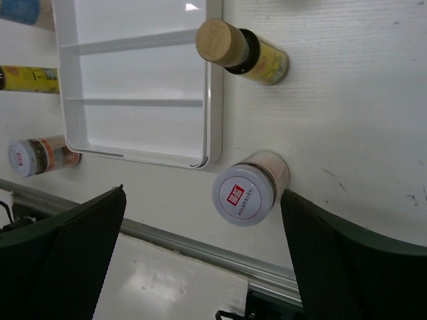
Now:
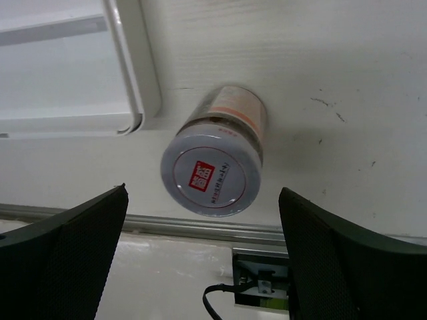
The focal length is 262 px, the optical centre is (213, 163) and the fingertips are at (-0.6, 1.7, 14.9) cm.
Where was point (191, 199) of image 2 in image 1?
[226, 210]
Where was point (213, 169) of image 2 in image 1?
[243, 191]
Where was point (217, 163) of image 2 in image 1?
[246, 188]
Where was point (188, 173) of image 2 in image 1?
[228, 191]
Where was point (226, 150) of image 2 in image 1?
[253, 181]
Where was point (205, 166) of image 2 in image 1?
[239, 188]
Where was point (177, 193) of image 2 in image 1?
[219, 204]
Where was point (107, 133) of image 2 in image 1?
[184, 164]
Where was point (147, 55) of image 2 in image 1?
[220, 124]
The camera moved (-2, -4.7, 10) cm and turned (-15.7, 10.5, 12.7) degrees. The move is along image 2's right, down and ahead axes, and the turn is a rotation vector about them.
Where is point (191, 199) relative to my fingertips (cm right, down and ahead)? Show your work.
Same point in image 1: (226, 210)
Lens distortion: small
Without the rotation = (226, 210) rotated by (15.7, -10.5, -12.7) degrees = (180, 139)
Parallax in y = 139 - 199 = -60 px
Pixels from centre = 139 - 163 = -24 px
Depth = (focal length * move down - pixels from centre * move ahead) / parallax = (262 * (-4.7) - (-24) * 10) / (-60) = (-1231.4 - (-240)) / (-60) = -991.4 / (-60) = 16.5 cm
Right of the camera = (x - centre x) * depth / focal length = (191 - 213) * 16.5 / 262 = -1.4 cm
Down from the camera = (y - centre y) * depth / focal length = (199 - 163) * 16.5 / 262 = 2.3 cm
From the fingertips = (right, down, depth) - fingertips = (-1.4, 2.3, 16.5) - (-0.6, 1.7, 14.9) = (-0.8, 0.6, 1.6) cm
Between the fingers? maybe
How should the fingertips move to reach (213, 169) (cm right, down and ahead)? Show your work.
Same point in image 1: (243, 191)
Lens distortion: small
Without the rotation = (243, 191) rotated by (15.7, -10.5, -12.7) degrees = (192, 117)
Parallax in y = 117 - 169 = -52 px
Pixels from centre = 117 - 163 = -46 px
Depth = (focal length * move down - pixels from centre * move ahead) / parallax = (262 * (-4.7) - (-46) * 10) / (-52) = (-1231.4 - (-460)) / (-52) = -771.4 / (-52) = 14.8 cm
Right of the camera = (x - centre x) * depth / focal length = (213 - 213) * 14.8 / 262 = 0.0 cm
Down from the camera = (y - centre y) * depth / focal length = (169 - 163) * 14.8 / 262 = 0.3 cm
From the fingertips = (right, down, depth) - fingertips = (0.0, 0.3, 14.8) - (-0.6, 1.7, 14.9) = (0.6, -1.4, -0.1) cm
Between the fingers? maybe
